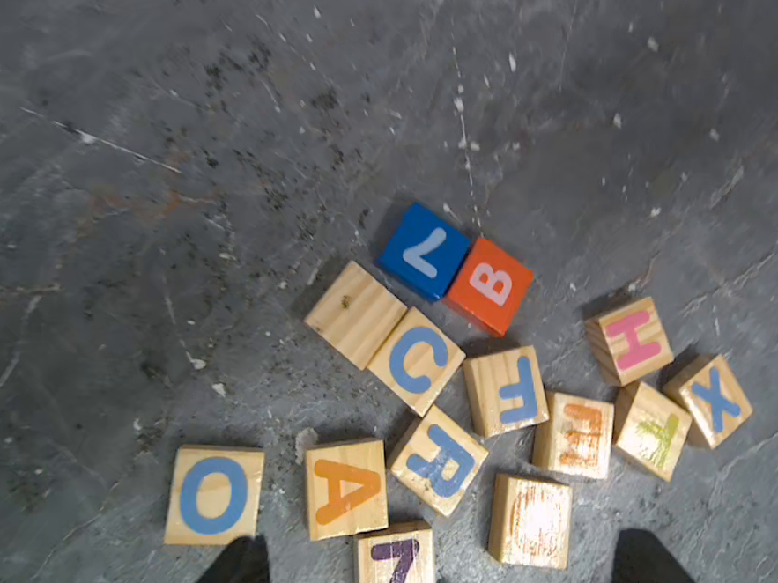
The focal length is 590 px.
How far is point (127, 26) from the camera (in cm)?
24.4
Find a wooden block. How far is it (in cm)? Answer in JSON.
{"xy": [358, 311], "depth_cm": 23.4}
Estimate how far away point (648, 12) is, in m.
0.322
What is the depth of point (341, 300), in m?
0.233
